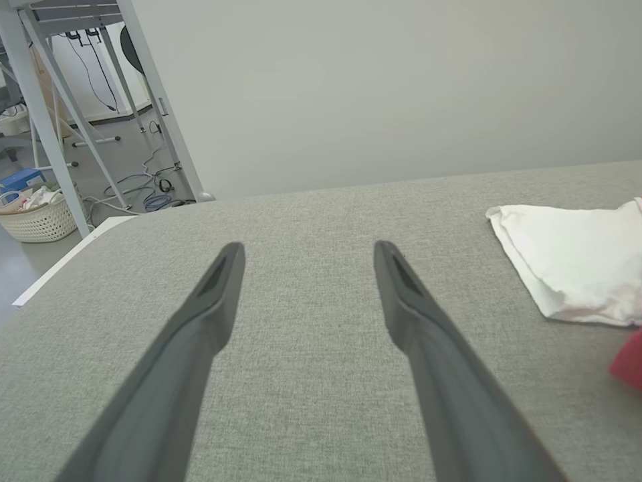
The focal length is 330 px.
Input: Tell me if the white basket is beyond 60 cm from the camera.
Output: Yep
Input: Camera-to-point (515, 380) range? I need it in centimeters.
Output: About 18.1 cm
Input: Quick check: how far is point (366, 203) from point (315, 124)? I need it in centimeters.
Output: About 29.4 cm
